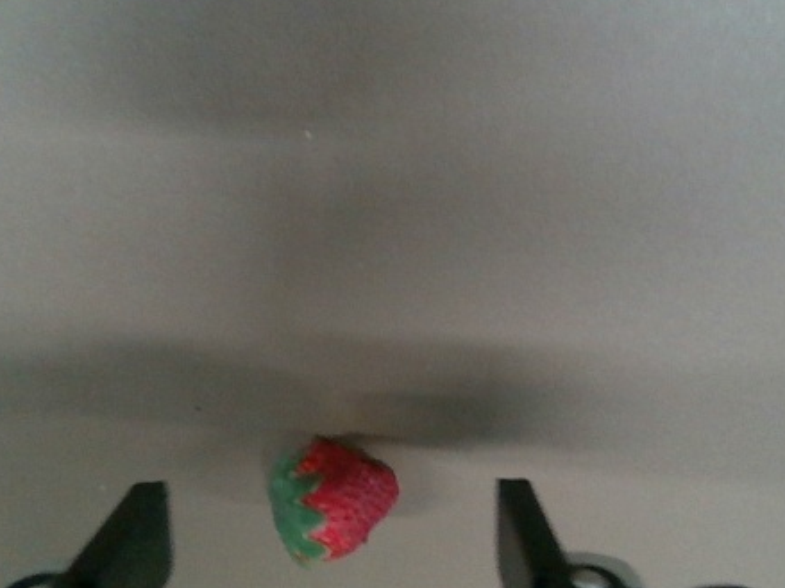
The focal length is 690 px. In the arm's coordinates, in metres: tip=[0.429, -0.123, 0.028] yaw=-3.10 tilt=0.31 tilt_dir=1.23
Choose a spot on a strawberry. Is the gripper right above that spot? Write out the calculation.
Strawberry: at (329, 492)
Going straight down, the gripper lands at: (355, 424)
Error right in the image ≈ -0.004 m
Error up in the image ≈ -0.010 m
Image right, in the arm's axes = (cos(yaw), sin(yaw)) = (cos(-3.10), sin(-3.10)) = (-0.999, -0.042)
Image up, in the arm's axes = (-sin(yaw), cos(yaw)) = (0.042, -0.999)
Move = error right * image right + error up * image up = -0.004 * (-0.999, -0.042) + (-0.010) * (0.042, -0.999) = (0.004, 0.010) m
New position = tip + move = (0.429, -0.123) + (0.004, 0.010) = (0.433, -0.113) m
Distance to move = sqrt(0.004^2 + 0.010^2) = 0.011 m
Lined up (within 0.02 m)? 0.011 < 0.02, so yes
